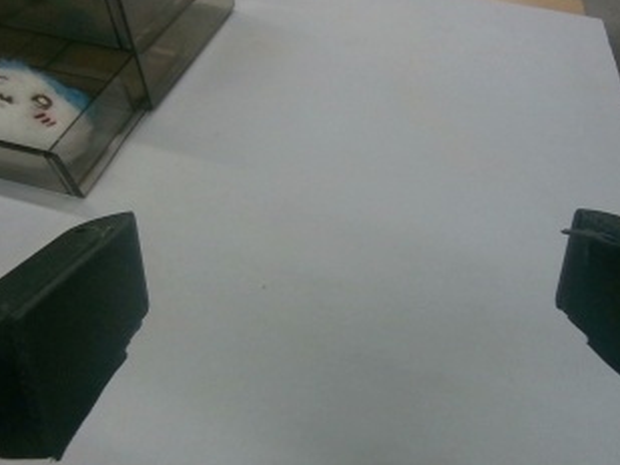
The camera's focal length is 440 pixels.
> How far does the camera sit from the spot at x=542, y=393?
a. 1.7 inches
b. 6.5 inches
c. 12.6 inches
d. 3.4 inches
b. 6.5 inches
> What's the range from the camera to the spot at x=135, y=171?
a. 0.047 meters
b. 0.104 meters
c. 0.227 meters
c. 0.227 meters
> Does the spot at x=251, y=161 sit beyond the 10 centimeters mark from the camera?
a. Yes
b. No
a. Yes
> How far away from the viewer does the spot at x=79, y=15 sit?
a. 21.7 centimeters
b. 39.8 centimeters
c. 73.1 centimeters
a. 21.7 centimeters
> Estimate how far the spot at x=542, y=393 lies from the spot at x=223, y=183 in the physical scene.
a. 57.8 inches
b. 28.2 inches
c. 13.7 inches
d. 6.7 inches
d. 6.7 inches
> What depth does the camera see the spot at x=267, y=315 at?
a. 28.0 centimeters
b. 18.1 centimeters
b. 18.1 centimeters
